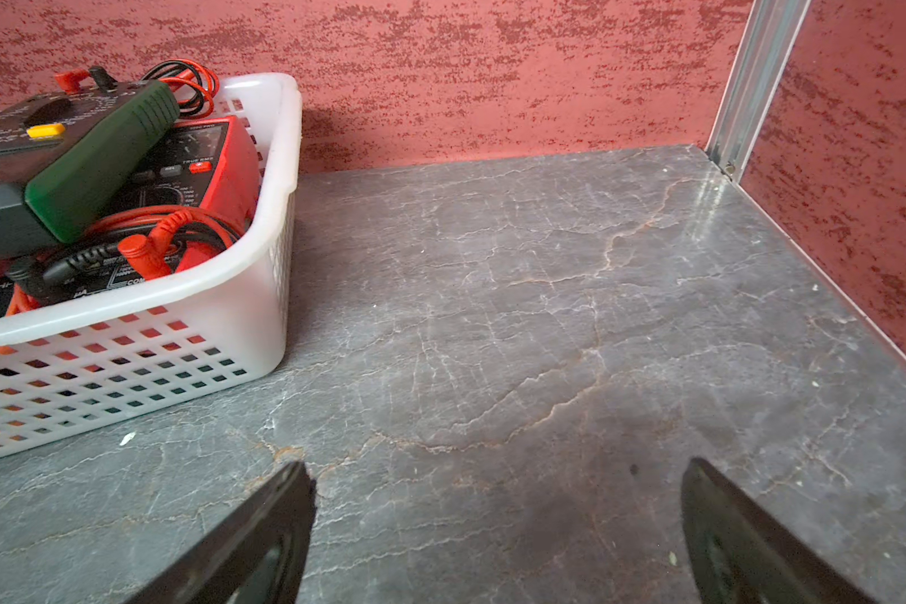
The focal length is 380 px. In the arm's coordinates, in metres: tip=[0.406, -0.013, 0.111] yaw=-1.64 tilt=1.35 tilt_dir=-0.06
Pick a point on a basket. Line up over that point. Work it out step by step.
Basket: pixel (131, 369)
Spot straight below the gripper: (509, 595)
Error right in the image ~ -0.177 m
Error up in the image ~ 0.070 m
Image right, in the arm's axes = (cos(yaw), sin(yaw)) = (cos(-1.64), sin(-1.64)) = (-0.069, -0.998)
Image up, in the arm's axes = (-sin(yaw), cos(yaw)) = (0.998, -0.069)
Move = error right * image right + error up * image up = -0.177 * (-0.069, -0.998) + 0.070 * (0.998, -0.069) = (0.082, 0.172) m
New position = tip + move = (0.406, -0.013) + (0.082, 0.172) = (0.488, 0.159) m
Length of the move = sqrt(0.082**2 + 0.172**2) = 0.191 m
Lined up before the move (within 0.02 m)? 0.191 >= 0.02, so no
